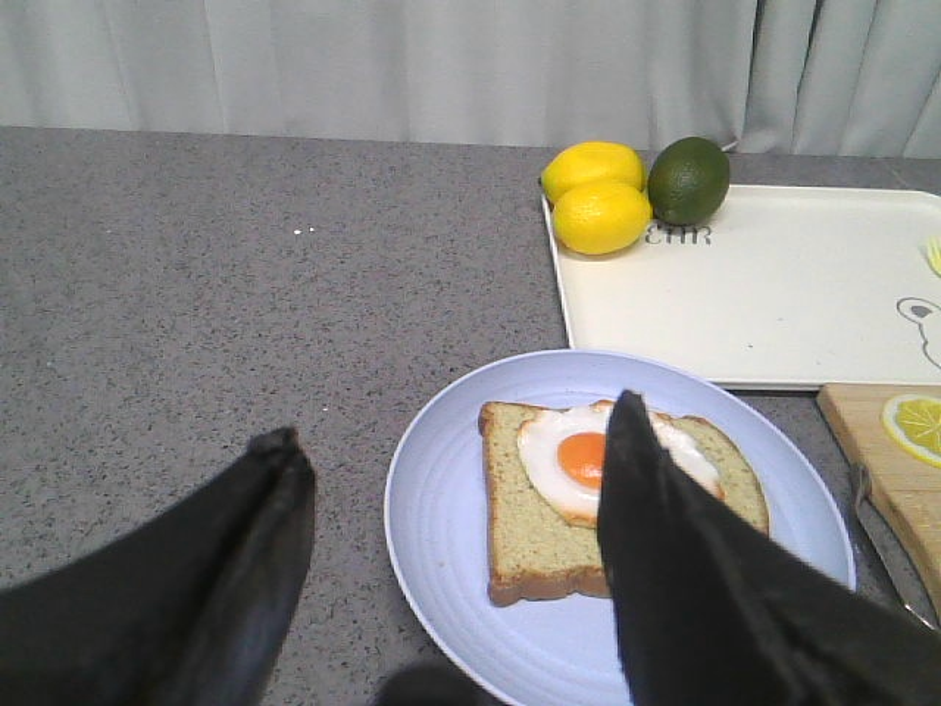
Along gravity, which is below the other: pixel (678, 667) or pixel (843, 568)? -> Pixel (843, 568)
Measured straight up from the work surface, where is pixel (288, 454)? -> 24.5 cm
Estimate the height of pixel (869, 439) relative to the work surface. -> 1.8 cm
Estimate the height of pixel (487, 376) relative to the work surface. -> 2.9 cm
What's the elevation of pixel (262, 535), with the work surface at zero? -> 24.5 cm
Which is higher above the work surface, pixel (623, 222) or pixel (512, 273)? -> Pixel (623, 222)
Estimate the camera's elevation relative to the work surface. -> 32.1 cm
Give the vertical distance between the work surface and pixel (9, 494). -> 0.0 cm
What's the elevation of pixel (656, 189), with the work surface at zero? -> 3.7 cm
